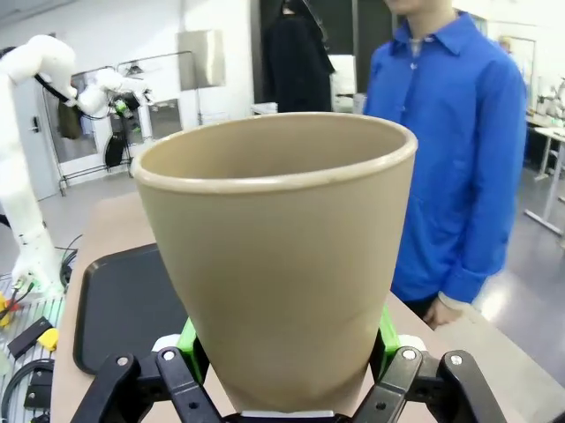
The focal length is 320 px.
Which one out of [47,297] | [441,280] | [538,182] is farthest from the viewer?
[538,182]

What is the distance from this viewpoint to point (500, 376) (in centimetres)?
117.4

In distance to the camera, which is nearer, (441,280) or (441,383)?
(441,383)

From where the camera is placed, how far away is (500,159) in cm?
48.4

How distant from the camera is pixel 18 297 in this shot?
678 millimetres

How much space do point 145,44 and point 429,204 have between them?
400.2 cm

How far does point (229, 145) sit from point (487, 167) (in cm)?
56.1

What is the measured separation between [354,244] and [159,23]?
433.7 centimetres

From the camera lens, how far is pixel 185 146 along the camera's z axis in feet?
0.35

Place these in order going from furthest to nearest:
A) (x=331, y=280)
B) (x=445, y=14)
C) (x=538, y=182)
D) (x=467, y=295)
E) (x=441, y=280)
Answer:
(x=538, y=182) → (x=441, y=280) → (x=467, y=295) → (x=445, y=14) → (x=331, y=280)

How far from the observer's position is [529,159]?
3780mm

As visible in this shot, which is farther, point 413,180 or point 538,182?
point 538,182

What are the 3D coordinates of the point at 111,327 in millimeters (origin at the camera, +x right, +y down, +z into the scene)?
(-300, 184, 478)

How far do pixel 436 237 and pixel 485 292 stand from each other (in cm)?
148.3

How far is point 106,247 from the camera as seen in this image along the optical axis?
27.90 inches

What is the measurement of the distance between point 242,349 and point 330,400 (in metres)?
0.04

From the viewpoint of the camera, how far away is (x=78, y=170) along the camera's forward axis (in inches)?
139.88

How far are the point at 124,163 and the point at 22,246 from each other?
348.5 centimetres

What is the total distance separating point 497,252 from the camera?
21.99 inches

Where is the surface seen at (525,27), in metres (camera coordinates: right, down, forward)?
(4.488, -3.618, 3.890)

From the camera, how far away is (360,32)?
168.01 inches

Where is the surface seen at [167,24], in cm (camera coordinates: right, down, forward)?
(-147.3, -247.9, 328.7)
